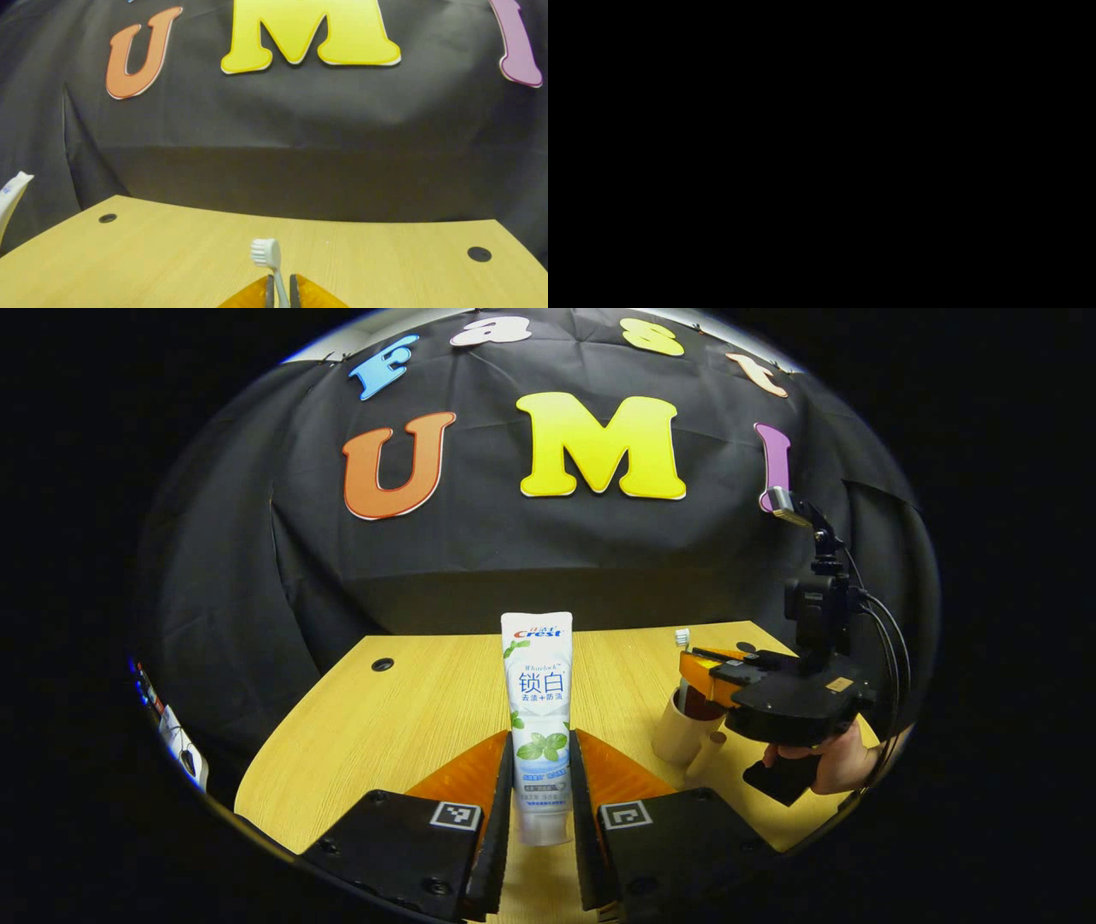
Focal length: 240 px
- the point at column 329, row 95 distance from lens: 41.1 cm
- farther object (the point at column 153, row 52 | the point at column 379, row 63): the point at column 153, row 52
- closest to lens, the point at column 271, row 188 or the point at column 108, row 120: the point at column 271, row 188
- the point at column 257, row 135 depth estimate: 46.5 cm
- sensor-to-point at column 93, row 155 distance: 65.0 cm
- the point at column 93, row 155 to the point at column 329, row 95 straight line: 75.8 cm
